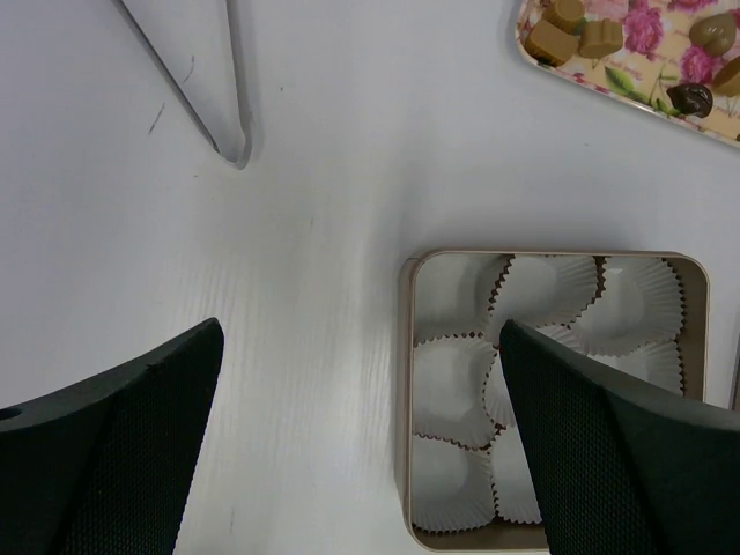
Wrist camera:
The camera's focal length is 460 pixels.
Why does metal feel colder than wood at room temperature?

Metal conducts heat away from your skin faster than wood does.

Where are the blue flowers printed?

The flowers are pink, not blue, and are printed on the surface at the top right.

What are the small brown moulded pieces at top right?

Chocolates

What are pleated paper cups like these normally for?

Holding individual sweets

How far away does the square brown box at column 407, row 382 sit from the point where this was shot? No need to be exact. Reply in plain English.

Estimated at 282 mm.

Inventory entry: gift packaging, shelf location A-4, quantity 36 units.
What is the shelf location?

A-4

